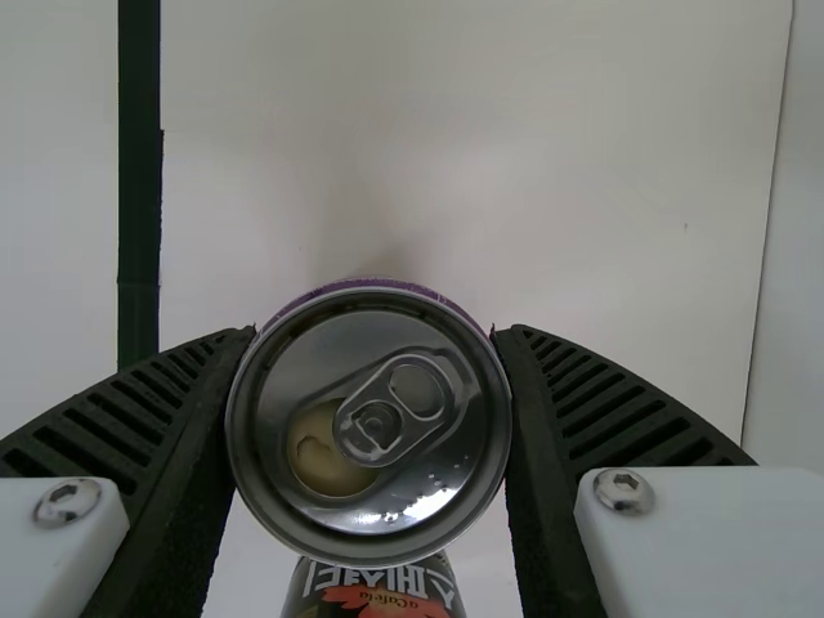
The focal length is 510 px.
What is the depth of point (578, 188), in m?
0.244
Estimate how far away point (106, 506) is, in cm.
6.3
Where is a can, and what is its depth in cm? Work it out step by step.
Location: (370, 402)
Opposite edges: (361, 280), (376, 567)
Span in pixels = sqrt((376 - 361)**2 + (567 - 280)**2) = 287 px
Real span ~ 5.3 cm
Distance = focal length * real span / span in pixels = 510 * 5.3 / 287 = 9.4 cm
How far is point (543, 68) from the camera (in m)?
0.238
